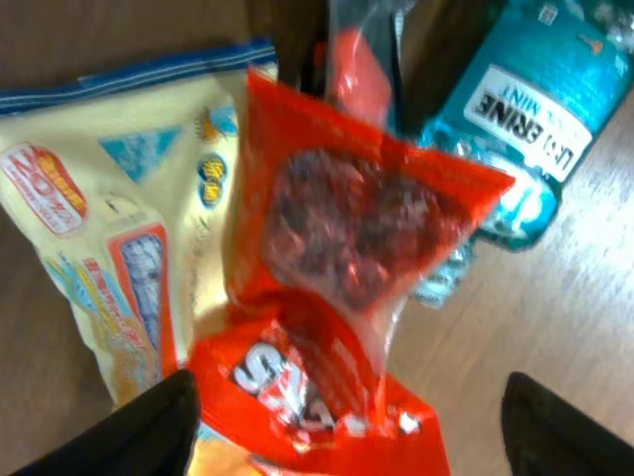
Input: Say the depth of pixel <605, 183>.
A) 77.1 cm
B) 41.0 cm
C) 11.6 cm
D) 21.8 cm
Output: D) 21.8 cm
Input: From the camera, how far is pixel <23, 193>?
A) 11.9 cm
B) 18.8 cm
C) 47.2 cm
D) 29.8 cm
Output: B) 18.8 cm
Input: What's the depth to pixel <465, 390>?
A) 24.3 cm
B) 12.8 cm
Output: A) 24.3 cm
